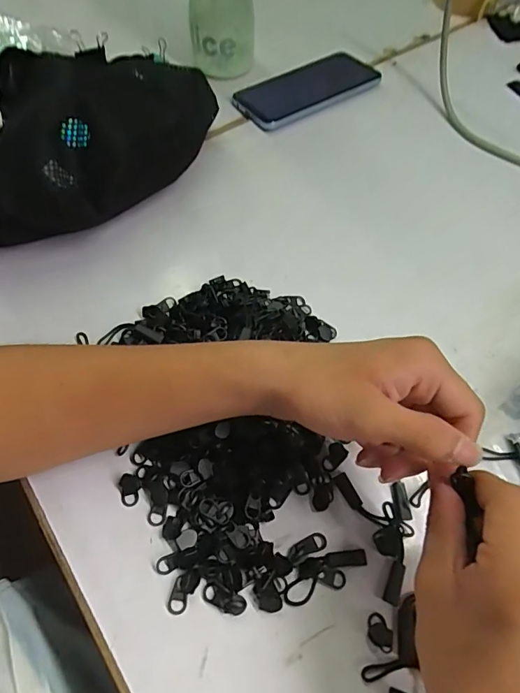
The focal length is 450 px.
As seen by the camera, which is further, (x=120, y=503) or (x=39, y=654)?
(x=39, y=654)

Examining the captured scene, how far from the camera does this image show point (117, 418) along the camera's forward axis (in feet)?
0.831

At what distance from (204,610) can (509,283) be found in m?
0.354

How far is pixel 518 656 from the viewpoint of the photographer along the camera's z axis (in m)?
0.159

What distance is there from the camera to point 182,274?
0.440 meters

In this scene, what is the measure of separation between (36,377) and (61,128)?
0.193 meters

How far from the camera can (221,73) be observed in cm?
51.6

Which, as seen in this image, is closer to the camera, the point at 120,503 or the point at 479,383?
the point at 120,503

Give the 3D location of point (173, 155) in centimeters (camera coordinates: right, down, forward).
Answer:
(-7.2, -16.1, 37.8)

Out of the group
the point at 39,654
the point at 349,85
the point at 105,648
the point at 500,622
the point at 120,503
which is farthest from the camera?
the point at 349,85

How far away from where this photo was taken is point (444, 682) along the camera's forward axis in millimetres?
181

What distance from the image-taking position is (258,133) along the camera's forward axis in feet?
1.540

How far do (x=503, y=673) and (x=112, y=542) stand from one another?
217mm

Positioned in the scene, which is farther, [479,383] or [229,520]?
[479,383]

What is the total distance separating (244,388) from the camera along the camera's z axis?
0.758ft

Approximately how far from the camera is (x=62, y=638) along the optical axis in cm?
36.1

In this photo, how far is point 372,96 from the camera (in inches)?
19.68

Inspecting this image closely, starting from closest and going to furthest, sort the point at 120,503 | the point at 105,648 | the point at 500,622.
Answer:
the point at 500,622, the point at 105,648, the point at 120,503

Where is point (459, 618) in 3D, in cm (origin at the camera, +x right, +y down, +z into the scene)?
(7.9, 10.8, 17.9)

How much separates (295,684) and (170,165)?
1.242 ft

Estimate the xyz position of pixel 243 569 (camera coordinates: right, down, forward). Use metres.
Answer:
(-0.010, 0.134, 0.271)

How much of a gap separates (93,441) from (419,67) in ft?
1.814

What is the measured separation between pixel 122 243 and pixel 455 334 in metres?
0.300
